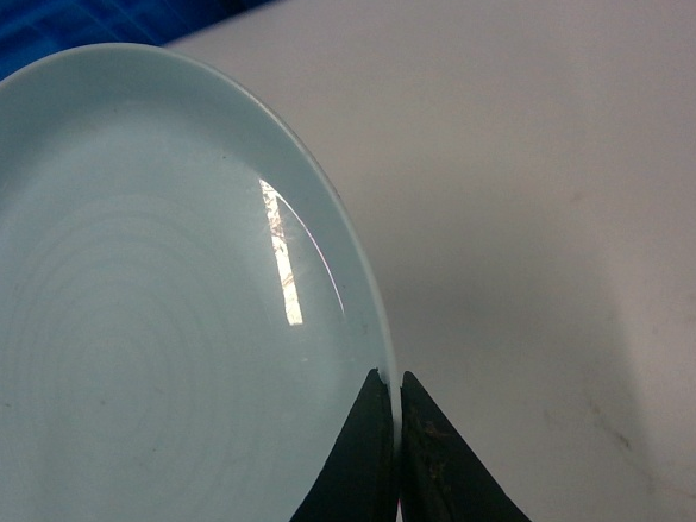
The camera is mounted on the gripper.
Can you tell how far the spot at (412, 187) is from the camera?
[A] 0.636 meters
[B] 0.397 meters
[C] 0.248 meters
C
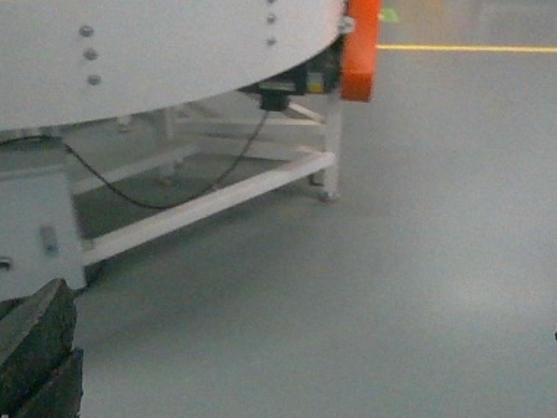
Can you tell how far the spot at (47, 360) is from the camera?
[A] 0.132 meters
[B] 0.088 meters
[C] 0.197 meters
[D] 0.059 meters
B
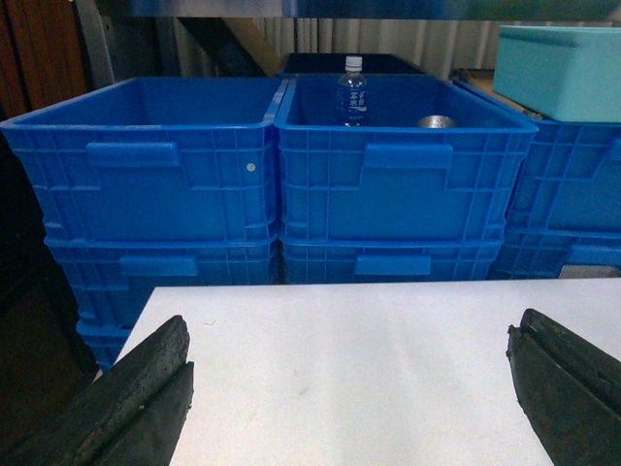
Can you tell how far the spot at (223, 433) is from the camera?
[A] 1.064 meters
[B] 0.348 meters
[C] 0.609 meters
B
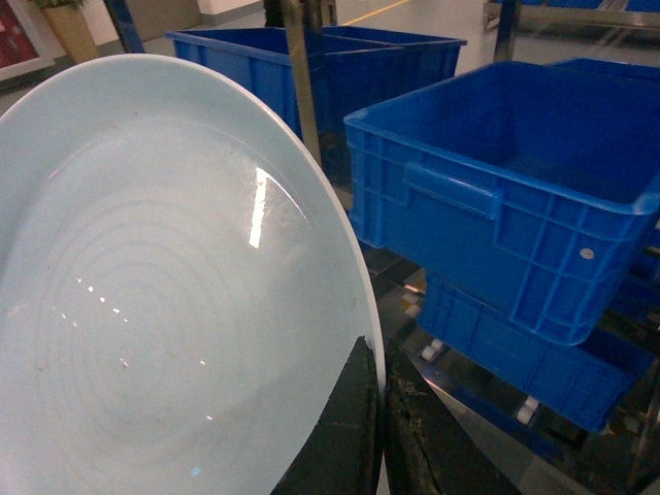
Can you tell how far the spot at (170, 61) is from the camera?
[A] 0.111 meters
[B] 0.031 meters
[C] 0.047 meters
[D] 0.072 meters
A
